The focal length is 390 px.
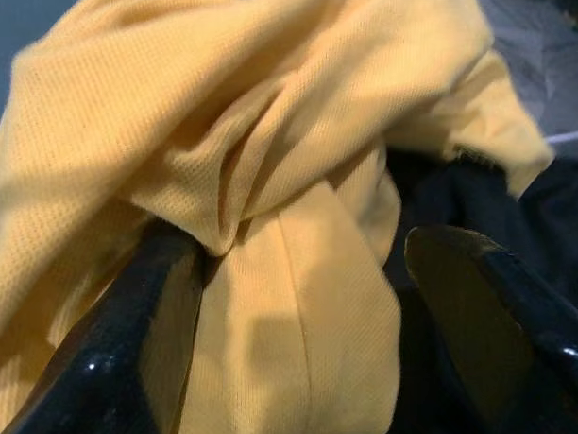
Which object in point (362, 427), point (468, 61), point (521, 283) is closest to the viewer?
point (521, 283)

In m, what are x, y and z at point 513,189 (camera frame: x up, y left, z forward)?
(0.013, -0.108, 0.181)

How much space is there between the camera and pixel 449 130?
0.528 feet

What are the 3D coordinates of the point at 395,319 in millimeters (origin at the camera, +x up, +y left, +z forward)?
(-27, -28, 100)

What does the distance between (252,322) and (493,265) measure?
5.4 cm

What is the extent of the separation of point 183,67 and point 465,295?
7.2cm

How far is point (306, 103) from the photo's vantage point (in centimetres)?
9.1

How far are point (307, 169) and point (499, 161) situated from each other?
0.388 ft

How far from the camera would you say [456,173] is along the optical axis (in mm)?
164

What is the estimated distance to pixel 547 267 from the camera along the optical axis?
0.21 metres

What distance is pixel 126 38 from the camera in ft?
0.24

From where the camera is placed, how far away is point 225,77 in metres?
0.08

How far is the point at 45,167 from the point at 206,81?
3.3 centimetres

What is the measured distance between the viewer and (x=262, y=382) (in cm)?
8.5

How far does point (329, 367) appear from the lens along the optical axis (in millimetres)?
89

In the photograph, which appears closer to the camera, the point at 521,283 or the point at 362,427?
the point at 521,283

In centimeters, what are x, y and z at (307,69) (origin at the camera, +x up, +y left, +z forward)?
(3.5, -0.4, 9.0)

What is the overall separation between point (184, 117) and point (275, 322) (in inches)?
1.99

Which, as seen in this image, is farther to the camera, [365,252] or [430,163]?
[430,163]

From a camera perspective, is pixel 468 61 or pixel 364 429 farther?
pixel 468 61

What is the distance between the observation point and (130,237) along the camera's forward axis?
8.4 cm

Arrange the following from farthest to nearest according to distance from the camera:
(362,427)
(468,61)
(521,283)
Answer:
(468,61)
(362,427)
(521,283)

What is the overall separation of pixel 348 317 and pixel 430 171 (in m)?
0.10
